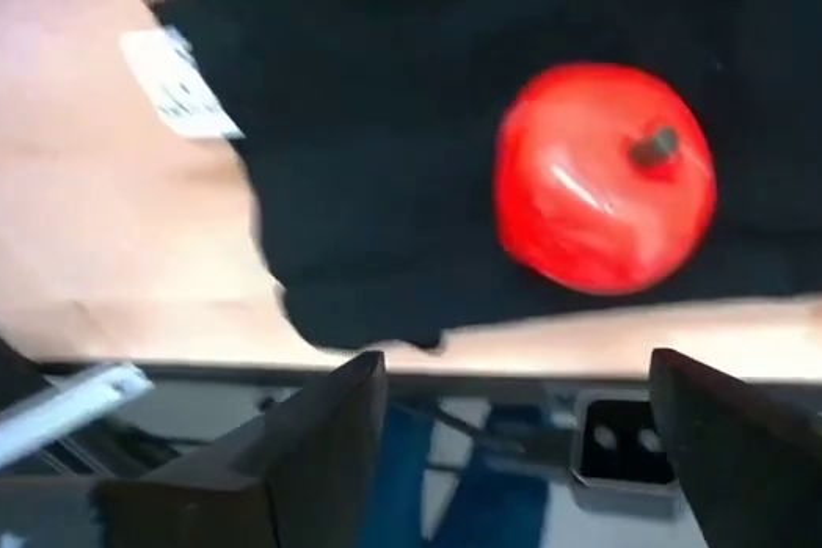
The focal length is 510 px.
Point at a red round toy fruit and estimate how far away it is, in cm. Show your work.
Location: (603, 181)
Endpoints: (604, 65), (604, 294)
Span in pixels = 294 - 65 = 229 px
Real span ≈ 5.8 cm
Depth = focal length * real span / span in pixels = 510 * 5.8 / 229 = 12.9 cm
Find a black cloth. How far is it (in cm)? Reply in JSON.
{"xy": [366, 87], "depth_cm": 16.0}
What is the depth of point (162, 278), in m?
0.270
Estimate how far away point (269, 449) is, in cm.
6.4
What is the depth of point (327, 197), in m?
0.183
